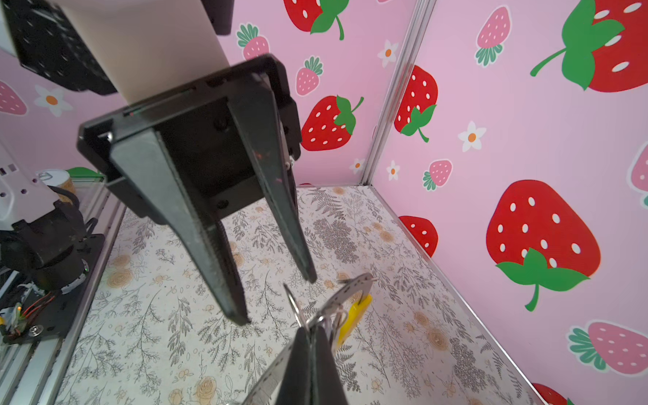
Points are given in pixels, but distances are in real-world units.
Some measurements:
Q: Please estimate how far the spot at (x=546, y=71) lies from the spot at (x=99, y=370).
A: 0.844 meters
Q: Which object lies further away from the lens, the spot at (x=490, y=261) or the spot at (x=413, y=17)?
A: the spot at (x=413, y=17)
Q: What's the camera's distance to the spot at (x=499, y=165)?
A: 0.527 meters
